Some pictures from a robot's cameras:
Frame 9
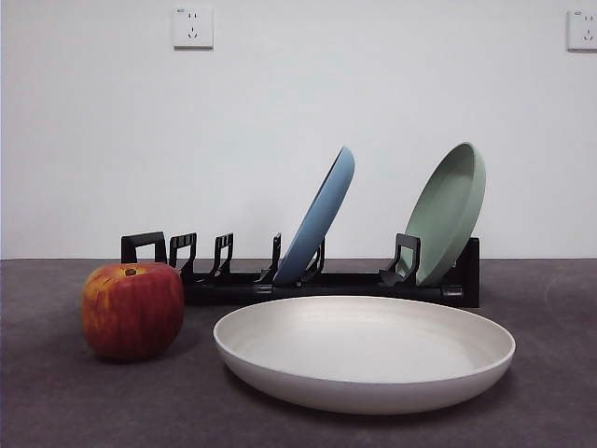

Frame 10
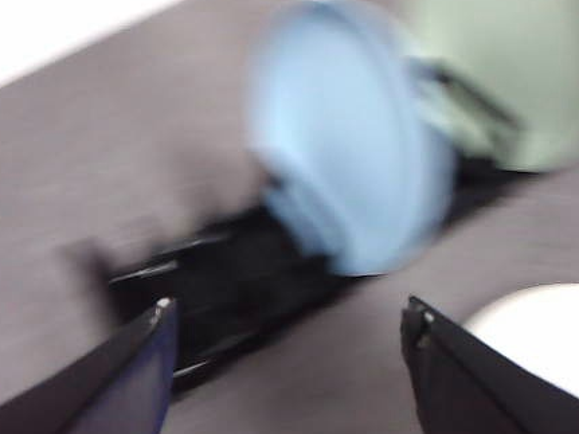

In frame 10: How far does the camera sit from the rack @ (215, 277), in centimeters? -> 49.8
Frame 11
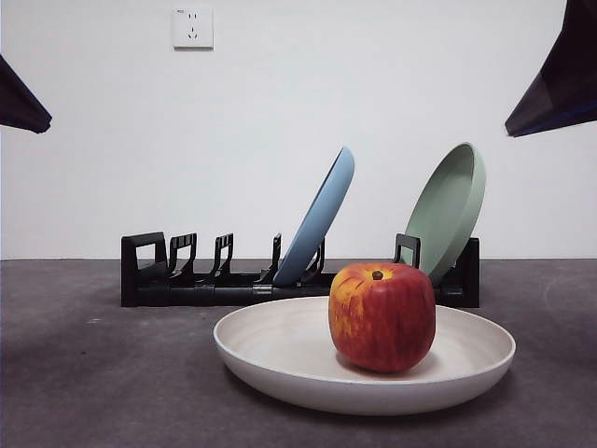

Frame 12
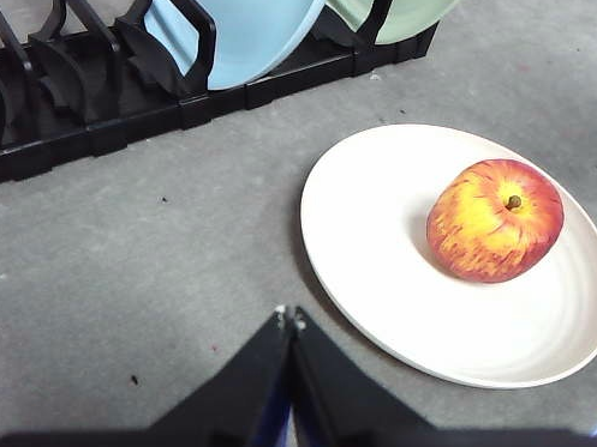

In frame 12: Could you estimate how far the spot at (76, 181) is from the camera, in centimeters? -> 35.2
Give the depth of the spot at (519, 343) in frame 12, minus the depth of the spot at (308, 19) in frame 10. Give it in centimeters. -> -12.7
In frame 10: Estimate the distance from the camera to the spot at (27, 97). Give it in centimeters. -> 71.7
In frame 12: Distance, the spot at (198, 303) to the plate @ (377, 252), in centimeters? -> 11.9
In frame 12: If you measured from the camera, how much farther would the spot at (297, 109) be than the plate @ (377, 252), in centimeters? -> 8.4
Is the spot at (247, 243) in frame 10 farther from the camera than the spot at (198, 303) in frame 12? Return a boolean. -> True
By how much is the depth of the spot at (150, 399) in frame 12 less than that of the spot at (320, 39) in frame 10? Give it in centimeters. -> 18.8
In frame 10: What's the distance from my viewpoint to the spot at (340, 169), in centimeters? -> 48.4
